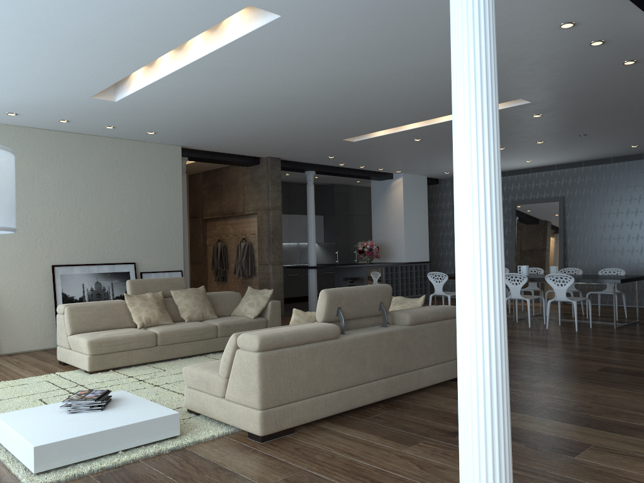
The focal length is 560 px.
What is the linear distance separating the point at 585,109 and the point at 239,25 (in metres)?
4.88

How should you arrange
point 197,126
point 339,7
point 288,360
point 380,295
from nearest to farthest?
1. point 288,360
2. point 339,7
3. point 380,295
4. point 197,126

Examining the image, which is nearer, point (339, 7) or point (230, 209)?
point (339, 7)

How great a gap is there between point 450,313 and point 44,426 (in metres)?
3.35

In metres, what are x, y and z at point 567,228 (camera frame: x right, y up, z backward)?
(5.25, 0.28, -11.92)

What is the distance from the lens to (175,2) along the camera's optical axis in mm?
3896

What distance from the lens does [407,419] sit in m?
4.06

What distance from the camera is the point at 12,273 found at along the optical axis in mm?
7289

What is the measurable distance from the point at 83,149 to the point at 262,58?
161 inches

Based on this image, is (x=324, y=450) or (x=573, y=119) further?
(x=573, y=119)

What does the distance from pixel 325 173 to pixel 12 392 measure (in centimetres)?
795

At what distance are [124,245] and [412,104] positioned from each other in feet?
15.3

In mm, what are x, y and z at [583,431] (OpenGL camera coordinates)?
(1736, -1261, -3696)

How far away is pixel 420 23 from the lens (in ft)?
14.3

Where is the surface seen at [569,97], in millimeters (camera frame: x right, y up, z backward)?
(2937, 1713, -6619)

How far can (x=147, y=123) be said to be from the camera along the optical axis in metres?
7.44

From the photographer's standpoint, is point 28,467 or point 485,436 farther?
point 28,467

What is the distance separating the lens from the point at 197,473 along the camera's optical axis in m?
3.14

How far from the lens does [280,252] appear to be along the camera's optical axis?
33.9ft

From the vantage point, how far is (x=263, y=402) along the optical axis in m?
3.62

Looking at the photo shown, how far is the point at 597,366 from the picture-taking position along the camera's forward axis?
18.5 feet

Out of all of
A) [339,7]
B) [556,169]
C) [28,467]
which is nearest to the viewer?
[28,467]

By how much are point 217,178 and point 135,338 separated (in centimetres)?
588
